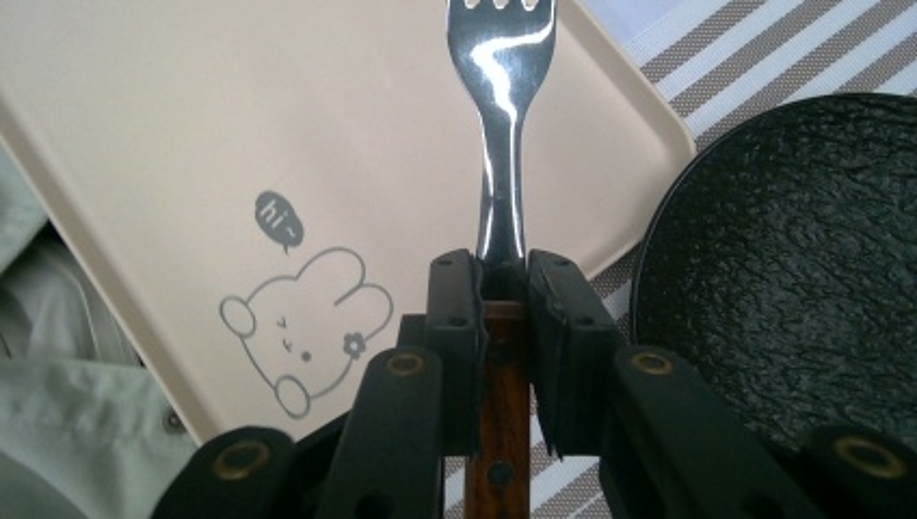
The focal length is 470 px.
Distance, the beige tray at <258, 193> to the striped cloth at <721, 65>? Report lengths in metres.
Roughly 0.243 meters
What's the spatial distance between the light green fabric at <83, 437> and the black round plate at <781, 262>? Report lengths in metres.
Roughly 0.379 meters
